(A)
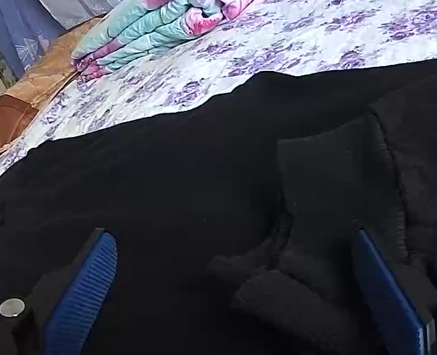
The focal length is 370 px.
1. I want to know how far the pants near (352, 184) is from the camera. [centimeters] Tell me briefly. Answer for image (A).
The camera is separated from the pants near (352, 184) by 13.1cm.
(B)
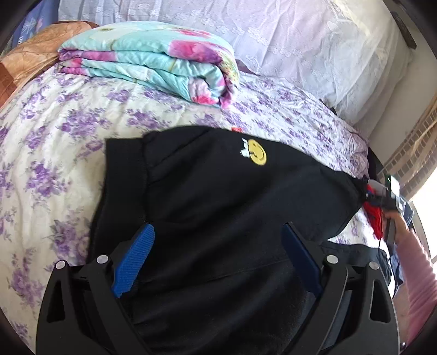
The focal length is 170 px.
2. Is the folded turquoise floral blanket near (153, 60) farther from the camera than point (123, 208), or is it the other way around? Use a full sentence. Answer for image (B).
Comparing the folded turquoise floral blanket near (153, 60) with point (123, 208), the object at greater depth is the folded turquoise floral blanket near (153, 60).
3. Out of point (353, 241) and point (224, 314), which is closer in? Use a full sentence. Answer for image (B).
Of the two, point (353, 241) and point (224, 314), the one nearest the camera is point (224, 314).
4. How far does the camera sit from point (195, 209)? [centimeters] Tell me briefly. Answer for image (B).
In camera coordinates, point (195, 209) has a depth of 14.6cm.
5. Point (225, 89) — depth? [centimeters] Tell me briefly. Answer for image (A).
Point (225, 89) is at a depth of 32.4cm.
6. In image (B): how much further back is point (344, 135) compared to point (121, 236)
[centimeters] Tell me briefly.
The range offset of point (344, 135) beyond point (121, 236) is 56.3cm.
